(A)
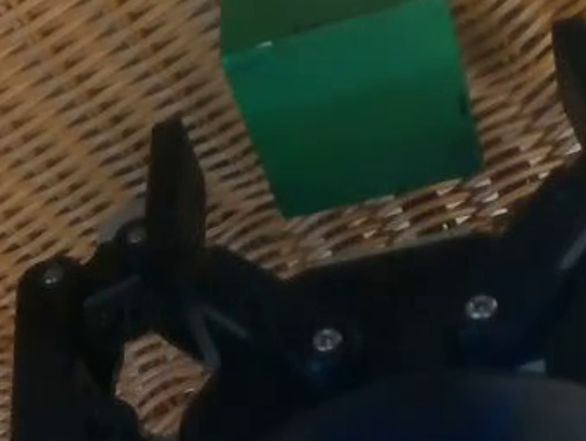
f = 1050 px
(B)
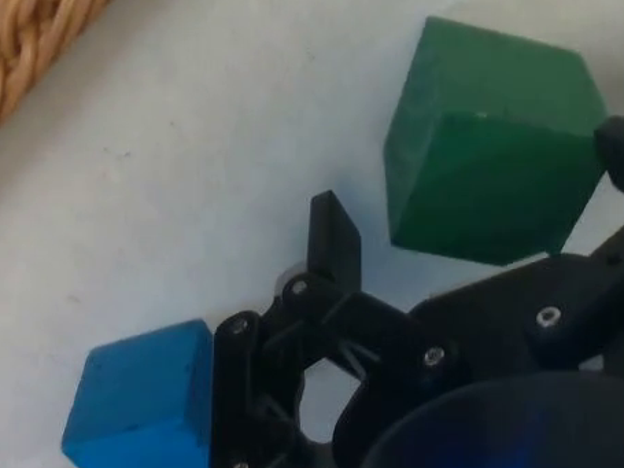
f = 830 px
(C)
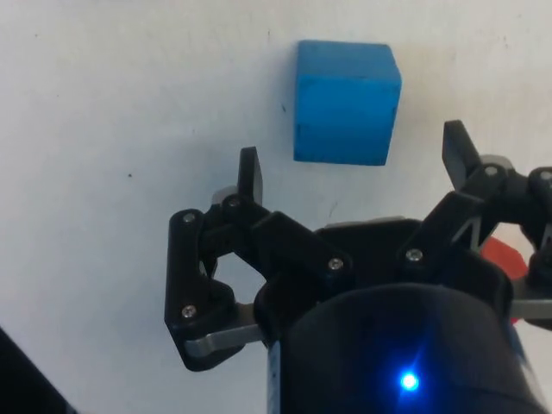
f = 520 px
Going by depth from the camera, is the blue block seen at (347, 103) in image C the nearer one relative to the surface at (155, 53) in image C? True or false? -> True
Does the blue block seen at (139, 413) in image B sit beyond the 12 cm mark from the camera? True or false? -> True
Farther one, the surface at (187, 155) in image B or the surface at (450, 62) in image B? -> The surface at (187, 155) in image B
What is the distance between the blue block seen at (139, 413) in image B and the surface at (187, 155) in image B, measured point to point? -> 9.7 cm
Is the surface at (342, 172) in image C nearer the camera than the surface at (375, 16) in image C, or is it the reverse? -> The surface at (375, 16) in image C
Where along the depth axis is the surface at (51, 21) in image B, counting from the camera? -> 18.2 cm
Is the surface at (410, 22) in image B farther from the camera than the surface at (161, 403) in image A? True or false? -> False
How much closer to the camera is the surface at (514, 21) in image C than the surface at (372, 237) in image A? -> 4.7 cm
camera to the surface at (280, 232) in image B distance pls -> 30.4 cm
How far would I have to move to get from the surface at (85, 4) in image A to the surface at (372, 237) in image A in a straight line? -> 11.2 cm
